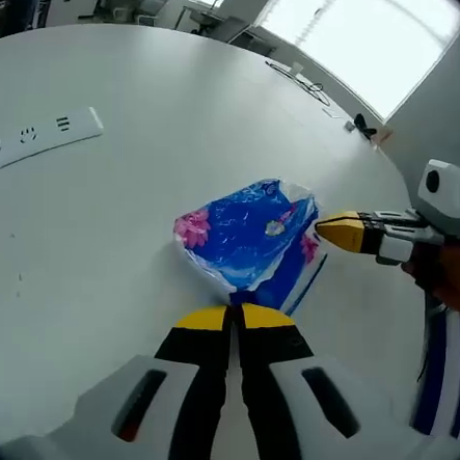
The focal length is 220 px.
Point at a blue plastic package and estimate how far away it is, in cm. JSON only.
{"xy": [250, 239], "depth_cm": 14.7}
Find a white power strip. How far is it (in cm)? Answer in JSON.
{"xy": [79, 125], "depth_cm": 17.3}
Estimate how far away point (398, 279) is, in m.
0.310
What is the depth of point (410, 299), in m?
0.301
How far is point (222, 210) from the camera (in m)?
0.155
